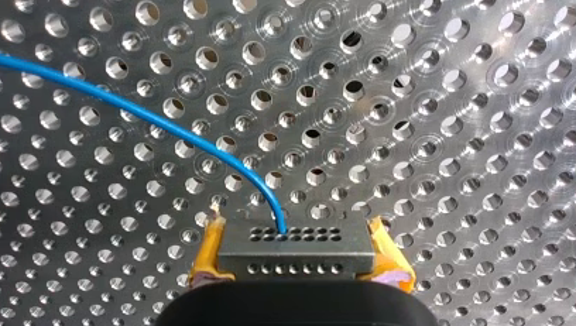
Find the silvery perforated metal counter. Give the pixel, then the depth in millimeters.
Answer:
(445, 136), 187 millimeters

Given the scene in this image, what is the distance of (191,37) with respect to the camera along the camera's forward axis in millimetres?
177

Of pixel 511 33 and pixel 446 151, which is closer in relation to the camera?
pixel 511 33

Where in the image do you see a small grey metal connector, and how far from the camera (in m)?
(295,261), 0.111 m

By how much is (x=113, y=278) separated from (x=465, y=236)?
0.634 feet

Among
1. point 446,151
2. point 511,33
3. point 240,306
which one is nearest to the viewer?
point 240,306

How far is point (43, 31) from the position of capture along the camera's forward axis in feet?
0.59

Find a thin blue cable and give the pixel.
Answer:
(129, 106)

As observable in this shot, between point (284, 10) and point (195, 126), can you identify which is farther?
point (195, 126)

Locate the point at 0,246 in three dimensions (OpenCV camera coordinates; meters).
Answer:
(-0.162, 0.047, 0.239)

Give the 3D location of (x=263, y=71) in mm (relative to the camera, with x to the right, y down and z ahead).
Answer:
(-10, -39, 181)

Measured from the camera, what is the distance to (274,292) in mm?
83

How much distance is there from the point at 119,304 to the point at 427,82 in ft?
0.69

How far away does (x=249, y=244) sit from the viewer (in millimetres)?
115

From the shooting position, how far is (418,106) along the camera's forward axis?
182 mm

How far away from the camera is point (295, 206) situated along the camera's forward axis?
210mm

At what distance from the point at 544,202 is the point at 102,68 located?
20.8 centimetres

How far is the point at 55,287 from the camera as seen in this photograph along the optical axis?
0.832 ft

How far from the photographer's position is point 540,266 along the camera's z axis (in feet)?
0.70

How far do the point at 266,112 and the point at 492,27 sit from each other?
9.6 centimetres
